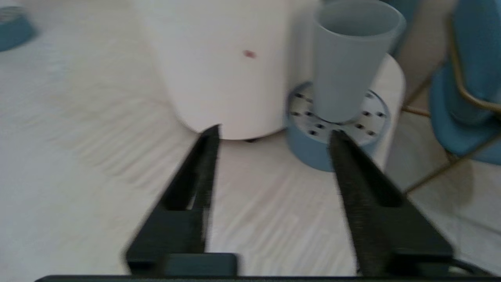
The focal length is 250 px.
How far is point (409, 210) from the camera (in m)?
0.09
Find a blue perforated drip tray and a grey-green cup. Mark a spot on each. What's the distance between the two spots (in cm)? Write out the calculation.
Blue perforated drip tray: pixel (308, 129), depth ~ 29.1 cm
Grey-green cup: pixel (359, 24), depth ~ 26.1 cm
Offset across the image ~ 11.7 cm
Depth offset = 29.1 - 26.1 = 3.0 cm
Total distance = sqrt(offset across the image**2 + depth offset**2) = sqrt(11.7**2 + 3.0**2) = 12.1 cm
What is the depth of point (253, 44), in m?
0.23
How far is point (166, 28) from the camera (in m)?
0.24
